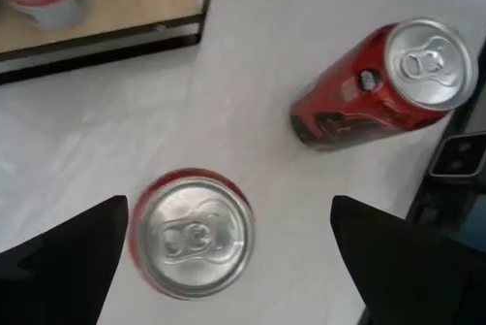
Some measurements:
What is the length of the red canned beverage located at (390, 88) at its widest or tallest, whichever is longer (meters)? I'd put the red canned beverage located at (390, 88) at 0.120 m.
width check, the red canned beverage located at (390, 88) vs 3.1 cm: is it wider yes
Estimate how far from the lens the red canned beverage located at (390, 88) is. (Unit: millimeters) Depth: 165 mm.
